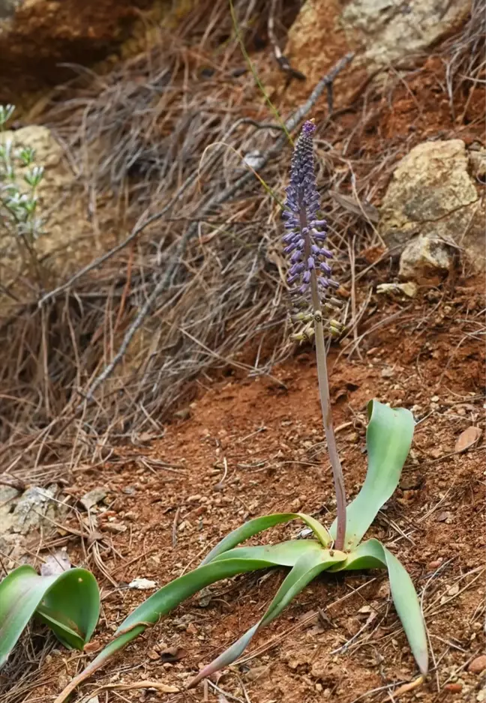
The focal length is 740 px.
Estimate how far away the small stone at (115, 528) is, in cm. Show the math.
Endpoints: (100, 527), (127, 528)
Actual span ≈ 9.1 cm
Span in the image = √((127 − 100)² + (528 − 527)²) = 27 px
Distance from the camera = focal length × actual span ÷ span in the image = 740 × 9.1 ÷ 27 = 249.4 cm
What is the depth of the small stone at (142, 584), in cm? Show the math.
Endpoints: (128, 584), (156, 584)
Actual span ≈ 8.6 cm
Span in the image = 156 − 128 = 28 px
Distance from the camera = focal length × actual span ÷ span in the image = 740 × 8.6 ÷ 28 = 227.3 cm
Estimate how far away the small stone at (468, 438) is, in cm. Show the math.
Endpoints: (454, 451), (480, 428)
Actual span ≈ 10.7 cm
Span in the image = √((480 − 454)² + (451 − 428)²) = 35 px
Distance from the camera = focal length × actual span ÷ span in the image = 740 × 10.7 ÷ 35 = 226.2 cm
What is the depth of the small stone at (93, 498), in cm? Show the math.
Endpoints: (83, 506), (105, 487)
Actual span ≈ 10.5 cm
Span in the image = √((105 − 83)² + (506 − 487)²) = 29 px
Distance from the camera = focal length × actual span ÷ span in the image = 740 × 10.5 ÷ 29 = 267.9 cm
